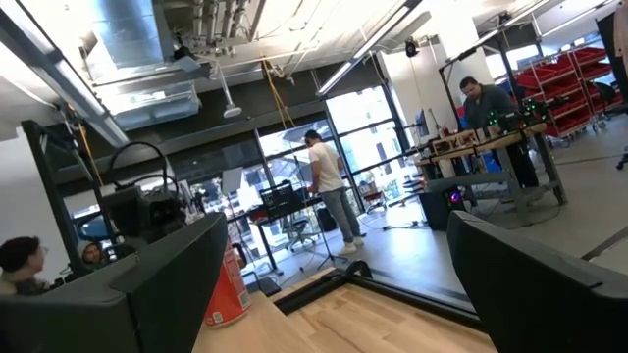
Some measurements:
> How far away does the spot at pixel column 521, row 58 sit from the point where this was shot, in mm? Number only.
4649
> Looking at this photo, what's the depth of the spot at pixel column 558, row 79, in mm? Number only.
4305
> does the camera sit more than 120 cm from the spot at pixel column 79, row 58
Yes
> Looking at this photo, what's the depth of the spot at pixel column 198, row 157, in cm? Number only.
471.8
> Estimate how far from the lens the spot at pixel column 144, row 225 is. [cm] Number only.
48.0
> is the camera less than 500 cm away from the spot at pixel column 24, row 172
Yes
